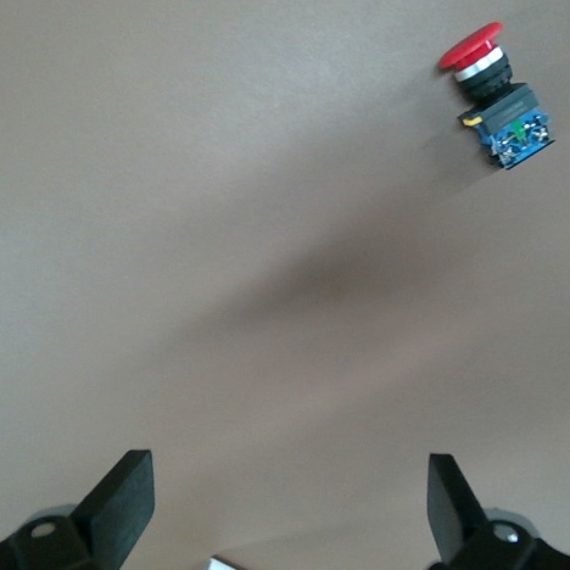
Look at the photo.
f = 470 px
What is the projected distance from the fingertips to the red-capped button at (x=478, y=43) along the approach direction (centimetres)? 11.7 cm
Could you work out how far sideways the hand must move to line up with the red-capped button at (x=478, y=43) (centimetres)? 9.6 cm to the right
The red-capped button at (x=478, y=43): how far above or below the gripper axis, as the wrist camera sees it (centimetres)? 18.7 cm up
